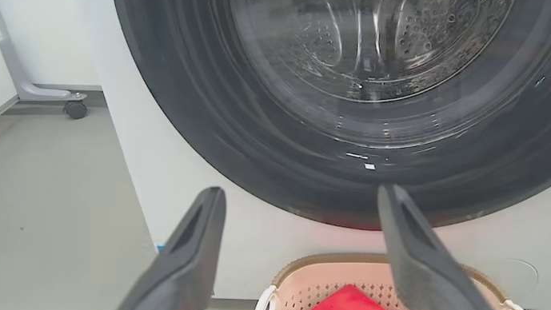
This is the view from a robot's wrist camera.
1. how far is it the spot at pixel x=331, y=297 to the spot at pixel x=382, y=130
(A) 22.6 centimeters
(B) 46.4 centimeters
(A) 22.6 centimeters
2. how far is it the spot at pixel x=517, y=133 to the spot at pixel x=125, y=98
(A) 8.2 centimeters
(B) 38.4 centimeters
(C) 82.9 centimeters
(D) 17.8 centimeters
(B) 38.4 centimeters
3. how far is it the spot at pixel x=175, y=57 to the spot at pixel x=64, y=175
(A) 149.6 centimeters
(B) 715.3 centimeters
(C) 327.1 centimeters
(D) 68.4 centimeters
(D) 68.4 centimeters
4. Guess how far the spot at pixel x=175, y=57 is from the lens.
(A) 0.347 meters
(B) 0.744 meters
(A) 0.347 meters
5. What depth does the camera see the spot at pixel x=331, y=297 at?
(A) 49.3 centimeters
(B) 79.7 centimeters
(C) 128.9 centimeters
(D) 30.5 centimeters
(A) 49.3 centimeters
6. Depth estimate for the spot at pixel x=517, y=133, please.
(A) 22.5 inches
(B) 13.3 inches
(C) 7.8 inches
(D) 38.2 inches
(B) 13.3 inches
